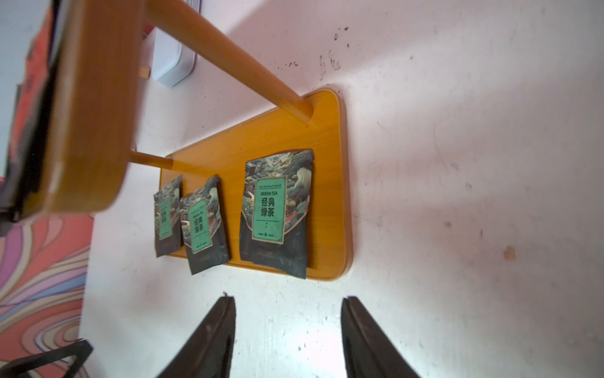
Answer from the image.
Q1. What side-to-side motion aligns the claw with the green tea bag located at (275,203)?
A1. 1.5 cm left

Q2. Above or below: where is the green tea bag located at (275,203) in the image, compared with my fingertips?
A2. above

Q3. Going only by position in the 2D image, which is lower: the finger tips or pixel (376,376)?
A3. pixel (376,376)

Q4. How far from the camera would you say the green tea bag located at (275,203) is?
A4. 17.5 cm

